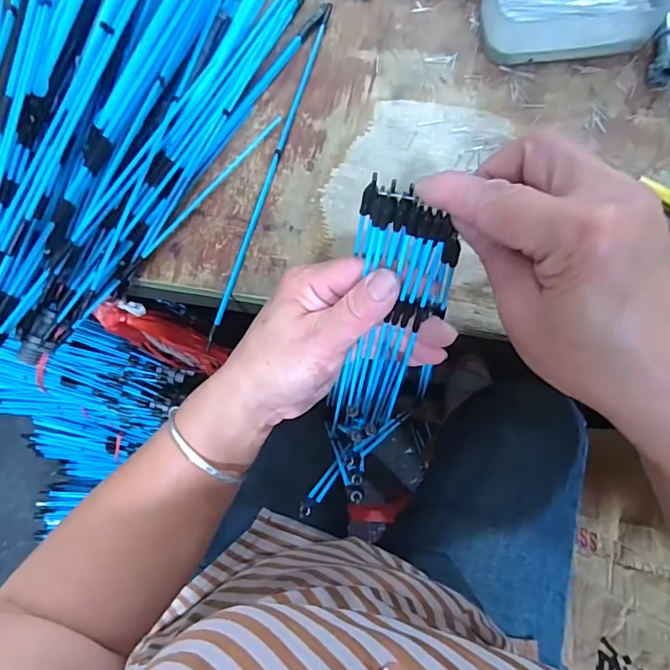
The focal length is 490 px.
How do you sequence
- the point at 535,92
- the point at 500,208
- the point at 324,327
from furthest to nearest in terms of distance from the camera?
the point at 535,92, the point at 324,327, the point at 500,208

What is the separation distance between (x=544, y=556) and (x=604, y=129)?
334 mm

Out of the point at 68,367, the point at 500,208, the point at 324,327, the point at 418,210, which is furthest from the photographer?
the point at 68,367

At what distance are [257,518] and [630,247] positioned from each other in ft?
1.19

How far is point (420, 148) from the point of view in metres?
0.35

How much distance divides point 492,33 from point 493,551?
0.40 m

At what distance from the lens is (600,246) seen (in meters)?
0.16

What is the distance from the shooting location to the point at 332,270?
256mm

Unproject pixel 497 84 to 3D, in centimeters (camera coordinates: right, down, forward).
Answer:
(11.6, -17.8, 36.3)

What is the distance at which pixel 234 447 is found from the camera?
0.27 metres

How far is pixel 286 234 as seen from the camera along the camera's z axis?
0.34m

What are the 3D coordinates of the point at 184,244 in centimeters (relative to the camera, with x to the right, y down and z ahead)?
(-10.5, -6.1, 34.5)

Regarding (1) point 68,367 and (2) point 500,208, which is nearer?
(2) point 500,208

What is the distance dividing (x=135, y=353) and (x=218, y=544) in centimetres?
35.1

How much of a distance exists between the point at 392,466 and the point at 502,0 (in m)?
0.89

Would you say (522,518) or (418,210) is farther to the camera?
(522,518)

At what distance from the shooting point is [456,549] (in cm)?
40.7

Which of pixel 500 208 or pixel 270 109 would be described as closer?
pixel 500 208

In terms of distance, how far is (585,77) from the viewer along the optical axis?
14.23 inches

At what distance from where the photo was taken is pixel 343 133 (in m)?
0.36

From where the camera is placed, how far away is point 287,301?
0.839 feet

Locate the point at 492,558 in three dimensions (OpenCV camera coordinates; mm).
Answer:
(133, 190, 398)
